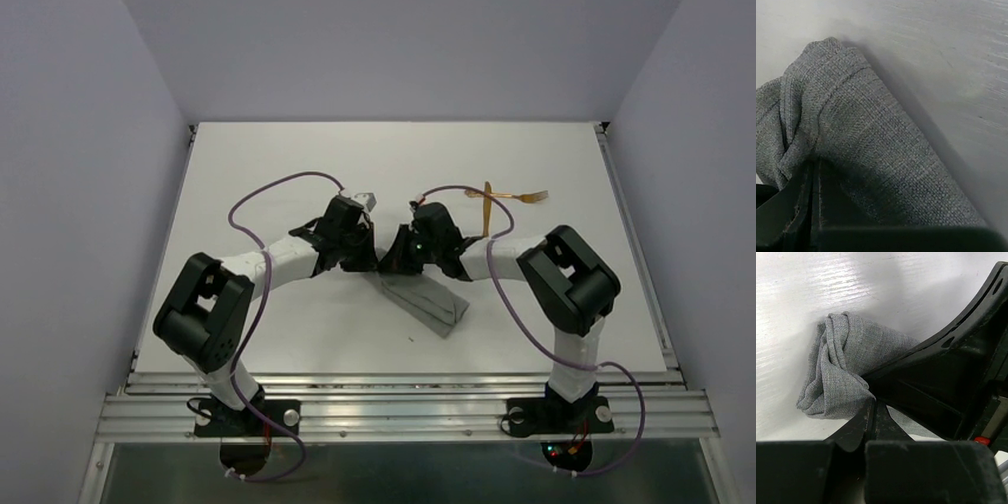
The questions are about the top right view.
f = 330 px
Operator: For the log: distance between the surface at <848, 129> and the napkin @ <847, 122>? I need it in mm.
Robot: Approx. 3 mm
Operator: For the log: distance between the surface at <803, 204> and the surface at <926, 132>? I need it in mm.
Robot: Approx. 57 mm
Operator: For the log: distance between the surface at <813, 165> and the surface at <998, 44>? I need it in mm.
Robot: Approx. 79 mm
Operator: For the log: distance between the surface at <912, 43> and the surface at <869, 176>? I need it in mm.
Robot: Approx. 50 mm
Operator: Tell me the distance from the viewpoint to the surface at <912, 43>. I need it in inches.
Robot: Approx. 4.8 in
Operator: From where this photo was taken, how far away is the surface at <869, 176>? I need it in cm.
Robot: Approx. 12.2 cm
